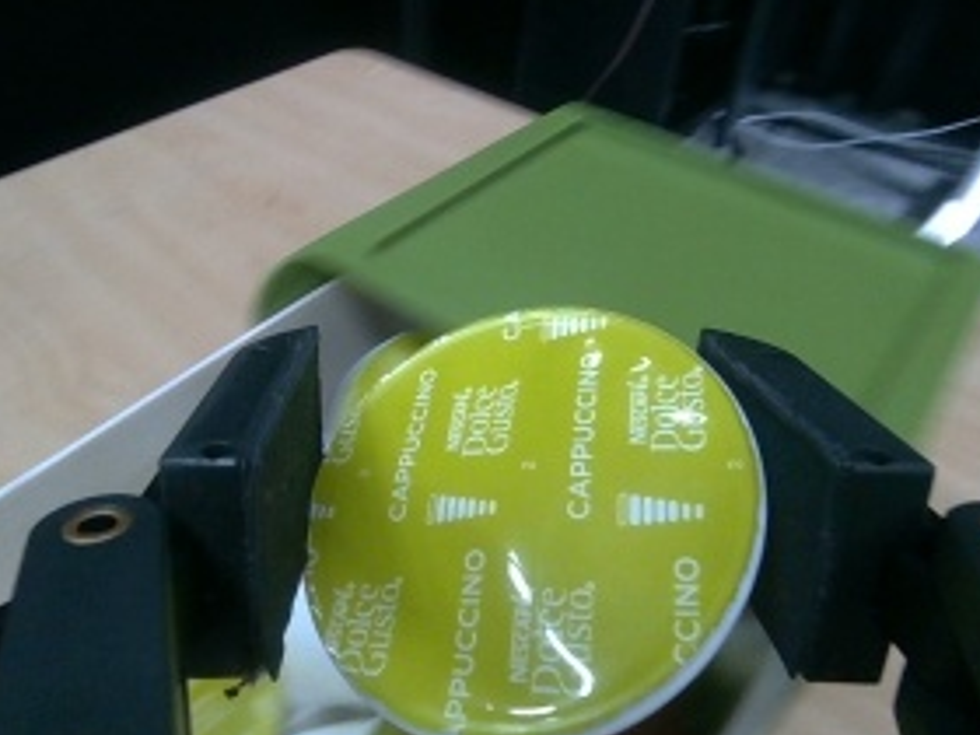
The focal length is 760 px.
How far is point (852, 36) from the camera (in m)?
1.854
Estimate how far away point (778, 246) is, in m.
0.207
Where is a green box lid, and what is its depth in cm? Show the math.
Pixel: (670, 260)
Endpoints: (382, 203), (973, 315)
Span in the image = sqrt((973 - 382)**2 + (315 - 203)**2) = 602 px
Actual span ~ 15.0 cm
Distance from the camera = focal length * actual span / span in the image = 760 * 15.0 / 602 = 18.9 cm
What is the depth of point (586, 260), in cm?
19.8
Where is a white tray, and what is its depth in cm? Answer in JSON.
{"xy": [75, 463], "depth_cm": 16.5}
